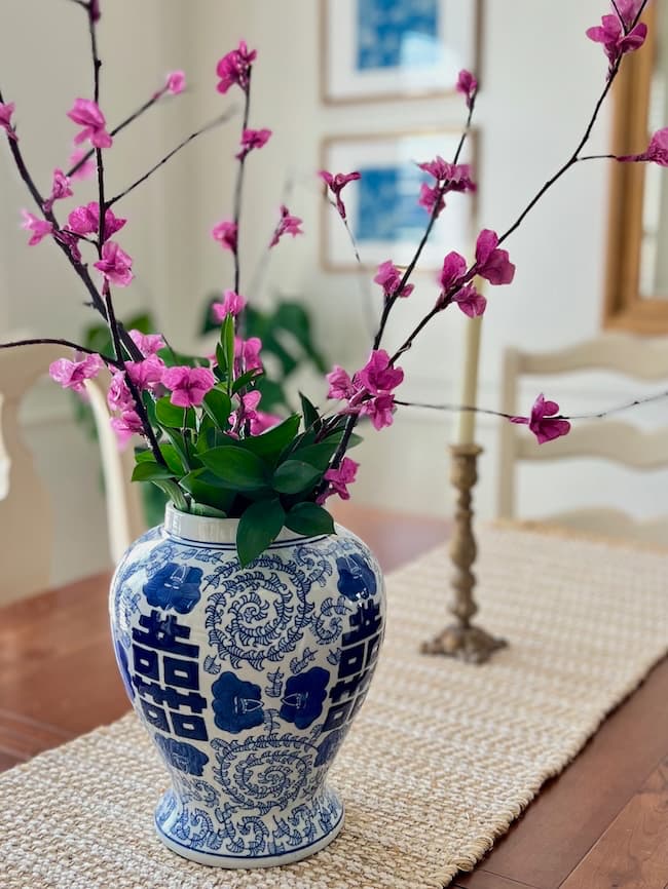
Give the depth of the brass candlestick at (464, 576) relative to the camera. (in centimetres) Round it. 195
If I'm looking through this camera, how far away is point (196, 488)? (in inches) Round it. 55
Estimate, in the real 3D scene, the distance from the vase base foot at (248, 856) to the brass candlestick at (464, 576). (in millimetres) 616
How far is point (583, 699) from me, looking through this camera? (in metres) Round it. 1.78
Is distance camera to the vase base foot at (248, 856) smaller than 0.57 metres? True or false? false
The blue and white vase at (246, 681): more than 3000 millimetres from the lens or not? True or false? false
